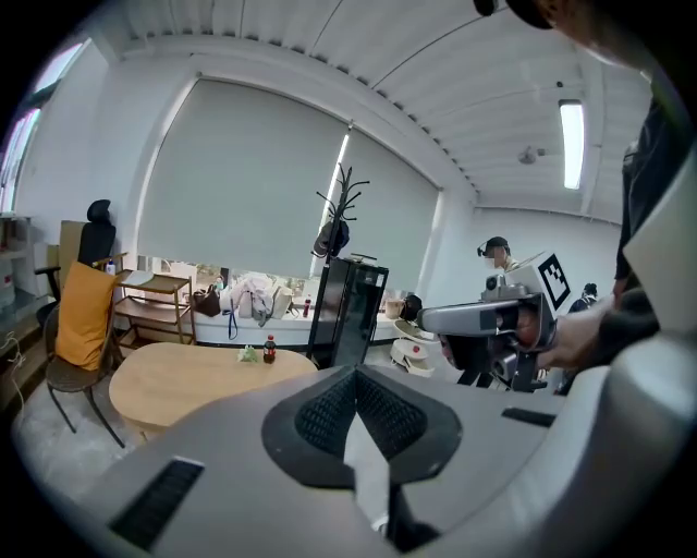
Depth reading at the spot at column 224, row 153?
A: 1.1m B: 4.6m C: 2.2m
A
Depth order question: does the spot at column 365, row 399 come after the bottle at column 268, row 350 going away from the camera?
A: Yes B: No
B
Who is nearer to the camera, the spot at column 319, row 199 or the spot at column 487, row 186?
A: the spot at column 487, row 186 B: the spot at column 319, row 199
B
How far is the spot at column 370, row 219 from me, looking through this camera?
A: 3.2m B: 1.9m
B
What's the depth of the spot at column 449, row 262 in this frame?
A: 0.8m B: 2.6m C: 4.5m D: 1.5m
B
So how far away from us is the spot at column 491, row 189 in this picture?
A: 2.1m B: 3.6m C: 6.0m
A
How far do you reckon the bottle at column 268, row 350 is from the spot at column 449, row 262?
A: 5.4m B: 2.9m
B
